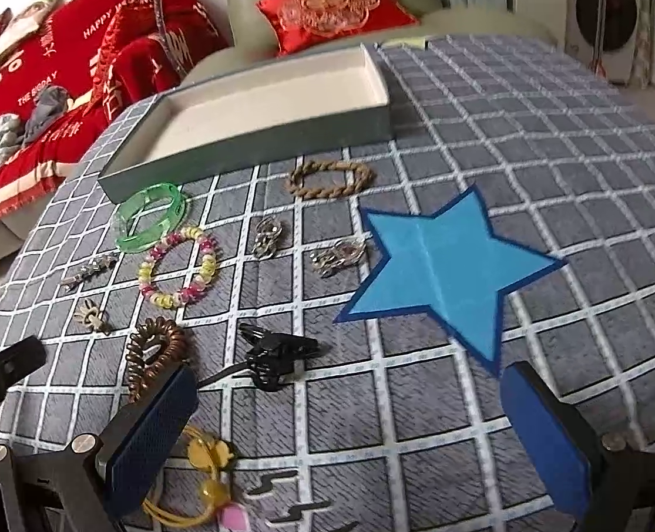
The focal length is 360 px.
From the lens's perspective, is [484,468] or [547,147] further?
[547,147]

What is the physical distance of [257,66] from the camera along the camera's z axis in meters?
0.428

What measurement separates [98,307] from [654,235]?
1.361ft

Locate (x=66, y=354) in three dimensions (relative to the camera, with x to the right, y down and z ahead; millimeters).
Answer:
(-198, 66, 214)

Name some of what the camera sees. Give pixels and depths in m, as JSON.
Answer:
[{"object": "tabletop", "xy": [561, 168], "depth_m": 0.234}]

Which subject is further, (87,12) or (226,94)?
(87,12)

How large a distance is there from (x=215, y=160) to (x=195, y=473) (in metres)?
0.249

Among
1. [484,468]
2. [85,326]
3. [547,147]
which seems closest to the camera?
[484,468]

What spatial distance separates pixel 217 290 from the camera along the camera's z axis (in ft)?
0.735

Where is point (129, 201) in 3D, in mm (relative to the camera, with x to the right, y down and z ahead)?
(-202, -65, 325)

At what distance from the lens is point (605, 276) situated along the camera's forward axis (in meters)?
0.168

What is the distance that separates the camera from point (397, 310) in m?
0.188

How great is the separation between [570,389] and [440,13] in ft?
3.856

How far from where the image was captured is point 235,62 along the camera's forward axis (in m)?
0.823

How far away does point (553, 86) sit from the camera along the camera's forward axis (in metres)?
0.328

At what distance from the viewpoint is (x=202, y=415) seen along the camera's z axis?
169mm

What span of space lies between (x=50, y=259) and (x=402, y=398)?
369 mm

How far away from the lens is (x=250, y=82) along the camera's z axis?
43.7 cm
